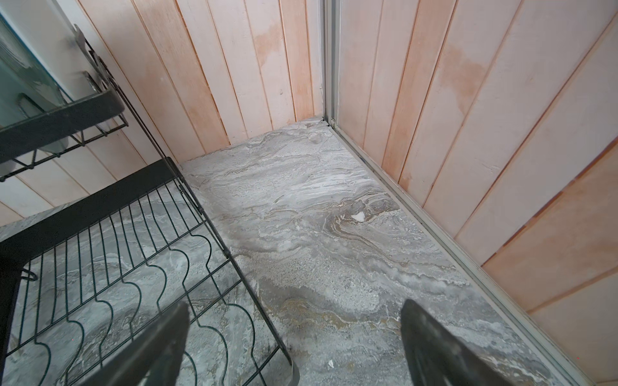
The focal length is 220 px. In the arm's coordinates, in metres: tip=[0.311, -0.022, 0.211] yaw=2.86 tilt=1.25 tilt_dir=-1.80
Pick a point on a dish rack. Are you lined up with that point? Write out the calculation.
Dish rack: pixel (129, 253)
Going straight down, the gripper lands at: (320, 374)
Gap right in the image ~ -0.308 m
Gap up in the image ~ 0.155 m
Image right, in the arm's axes = (cos(yaw), sin(yaw)) = (cos(2.86), sin(2.86)) = (-0.961, 0.278)
Image up, in the arm's axes = (-sin(yaw), cos(yaw)) = (-0.278, -0.961)
Move = gap right * image right + gap up * image up = -0.308 * (-0.961, 0.278) + 0.155 * (-0.278, -0.961) = (0.253, -0.235) m
Target = tip + move = (0.311, -0.022) + (0.253, -0.235) = (0.564, -0.257) m
Distance to move = sqrt(0.253**2 + (-0.235)**2) = 0.345 m
Lined up (within 0.02 m)? 0.345 >= 0.02, so no
